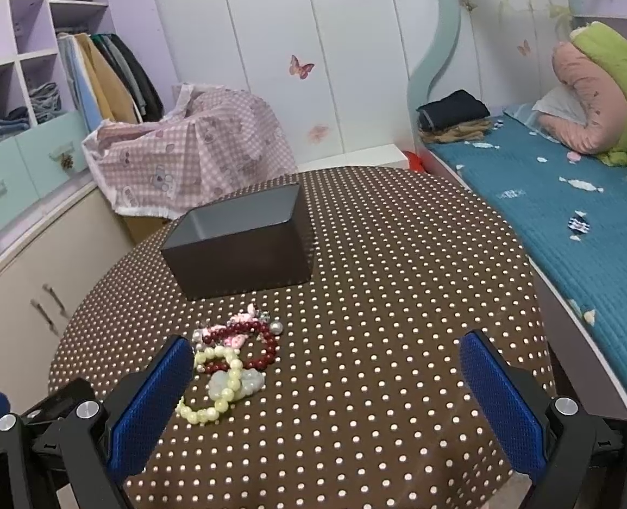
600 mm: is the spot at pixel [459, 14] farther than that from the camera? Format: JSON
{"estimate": true}
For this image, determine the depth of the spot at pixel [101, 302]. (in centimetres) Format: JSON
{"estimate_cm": 39.9}
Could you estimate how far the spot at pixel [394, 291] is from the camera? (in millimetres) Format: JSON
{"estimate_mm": 281}
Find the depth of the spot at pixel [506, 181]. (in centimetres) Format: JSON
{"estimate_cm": 96.1}
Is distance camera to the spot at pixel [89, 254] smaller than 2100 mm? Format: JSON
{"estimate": true}
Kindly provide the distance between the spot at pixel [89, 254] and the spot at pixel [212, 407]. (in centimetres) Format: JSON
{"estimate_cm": 98.6}
